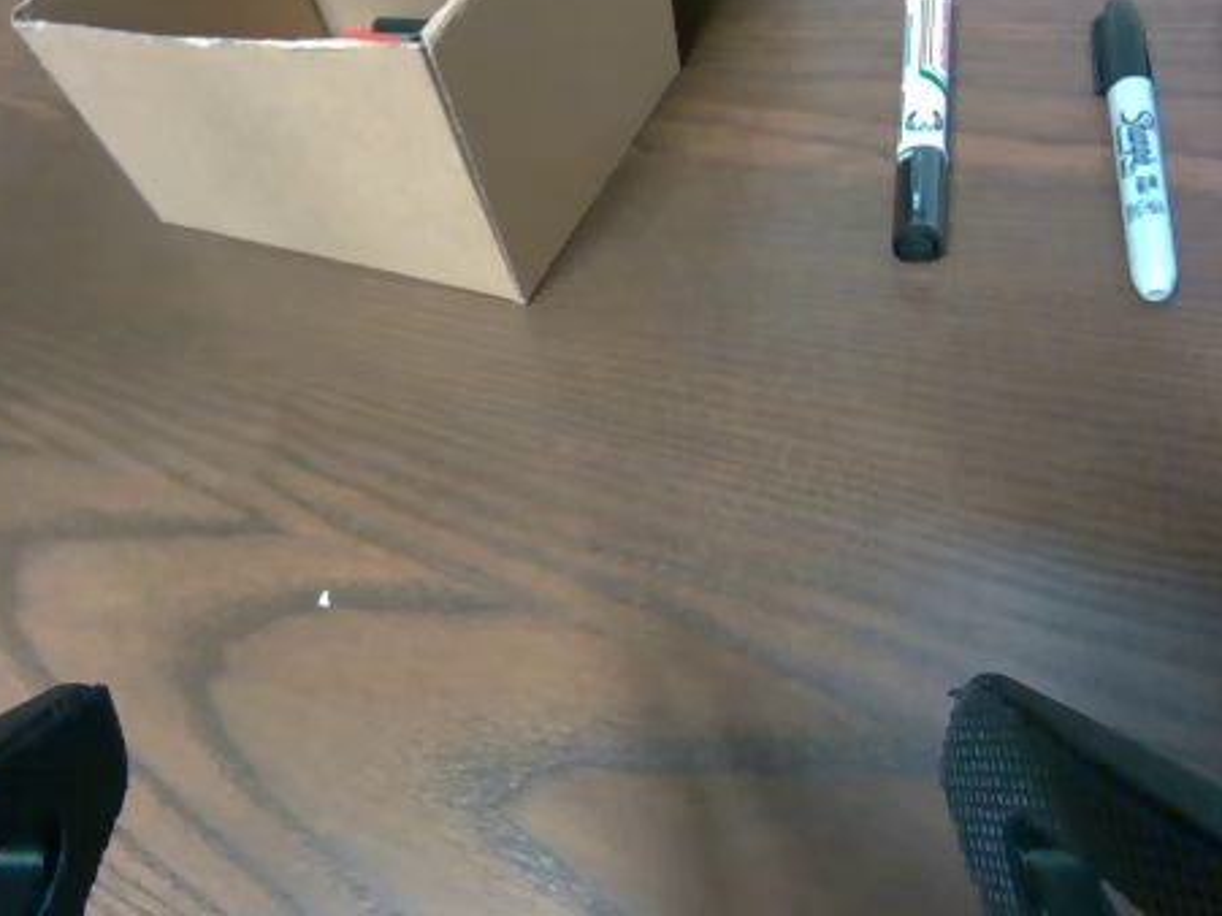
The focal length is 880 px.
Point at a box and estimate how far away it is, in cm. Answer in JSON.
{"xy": [407, 155], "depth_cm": 26.0}
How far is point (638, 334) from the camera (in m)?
0.278
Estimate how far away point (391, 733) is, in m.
0.221
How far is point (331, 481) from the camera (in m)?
0.276
